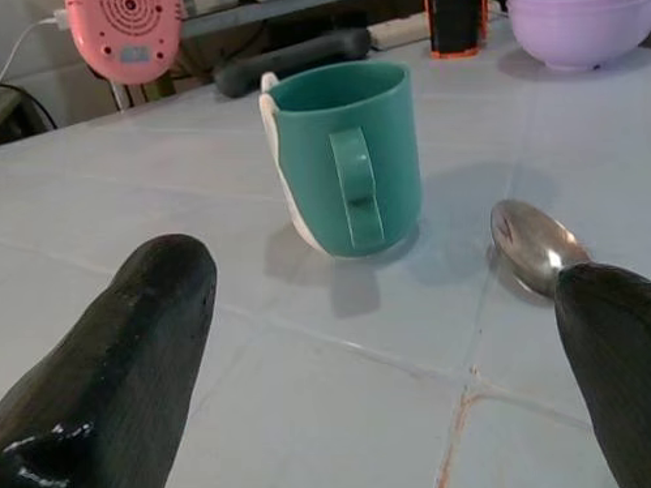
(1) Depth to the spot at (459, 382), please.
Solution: Roughly 21.3 centimetres
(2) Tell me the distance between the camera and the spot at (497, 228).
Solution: Roughly 26.5 centimetres
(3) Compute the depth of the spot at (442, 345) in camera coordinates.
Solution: Roughly 23.2 centimetres
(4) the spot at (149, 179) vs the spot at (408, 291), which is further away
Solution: The spot at (149, 179)
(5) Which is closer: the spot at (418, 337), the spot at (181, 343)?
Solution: The spot at (181, 343)
